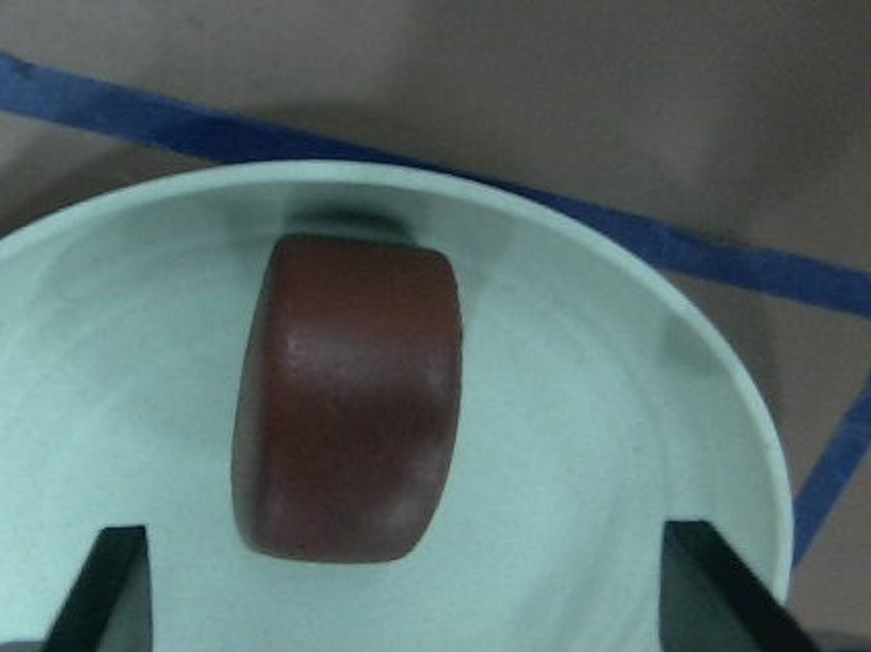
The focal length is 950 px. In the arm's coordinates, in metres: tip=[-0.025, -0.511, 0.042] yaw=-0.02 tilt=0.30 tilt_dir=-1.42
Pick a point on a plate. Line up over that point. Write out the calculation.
Plate: at (41, 405)
Where the gripper would land: (397, 540)
Offset right in the image ≈ -0.067 m
Offset up in the image ≈ 0.006 m
Image right, in the arm's axes = (cos(yaw), sin(yaw)) = (cos(-0.02), sin(-0.02)) = (1.000, -0.020)
Image up, in the arm's axes = (-sin(yaw), cos(yaw)) = (0.020, 1.000)
Move = offset right × image right + offset up × image up = -0.067 × (1.000, -0.020) + 0.006 × (0.020, 1.000) = (-0.067, 0.007) m
Goal = tip + move = (-0.025, -0.511) + (-0.067, 0.007) = (-0.092, -0.504) m
Distance to move = √((-0.067)² + 0.007²) = 0.067 m
Lined up already (within 0.02 m)? 0.067 ≥ 0.02, so no
